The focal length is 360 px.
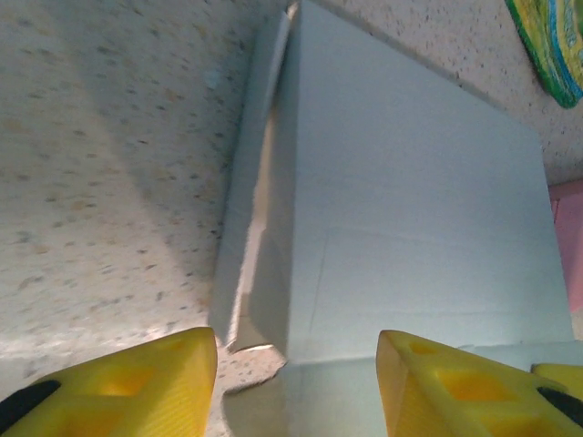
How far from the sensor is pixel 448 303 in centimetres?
15.1

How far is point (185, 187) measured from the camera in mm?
149

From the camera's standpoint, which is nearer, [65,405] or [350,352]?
[65,405]

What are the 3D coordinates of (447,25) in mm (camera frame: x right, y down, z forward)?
(95, -118, 214)

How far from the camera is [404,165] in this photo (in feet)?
0.495

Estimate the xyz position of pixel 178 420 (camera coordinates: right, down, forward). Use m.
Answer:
(-0.022, 0.039, 0.068)

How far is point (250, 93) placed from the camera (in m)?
0.151

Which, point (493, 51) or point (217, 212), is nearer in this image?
point (217, 212)

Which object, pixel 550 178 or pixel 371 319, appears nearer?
pixel 371 319

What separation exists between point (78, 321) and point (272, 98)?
115mm

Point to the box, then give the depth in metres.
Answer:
[410, 228], 0.147 metres

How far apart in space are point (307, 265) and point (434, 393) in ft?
0.199

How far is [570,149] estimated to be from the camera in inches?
13.55

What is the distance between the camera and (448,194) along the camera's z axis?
0.166 m

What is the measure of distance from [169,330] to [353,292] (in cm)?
8.7

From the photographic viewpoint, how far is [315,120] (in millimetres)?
127

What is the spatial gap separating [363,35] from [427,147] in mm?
57

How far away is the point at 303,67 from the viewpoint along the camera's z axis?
0.418 feet
